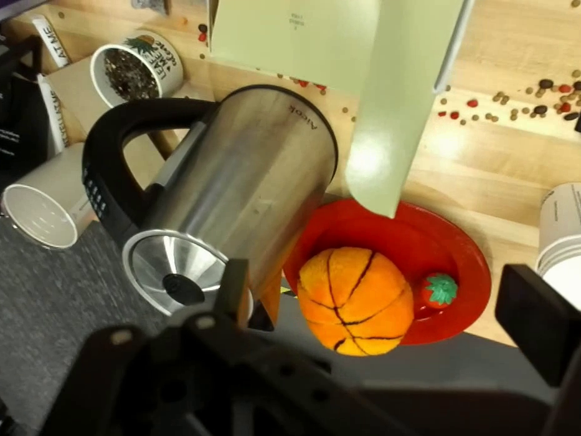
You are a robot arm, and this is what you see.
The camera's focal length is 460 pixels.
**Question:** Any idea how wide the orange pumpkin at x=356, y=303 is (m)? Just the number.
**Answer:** 0.137

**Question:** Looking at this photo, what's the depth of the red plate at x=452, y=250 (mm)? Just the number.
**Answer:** 526

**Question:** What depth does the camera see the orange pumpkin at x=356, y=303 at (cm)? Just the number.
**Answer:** 52.0

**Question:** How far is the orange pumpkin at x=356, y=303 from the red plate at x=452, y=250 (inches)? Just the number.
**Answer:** 5.0

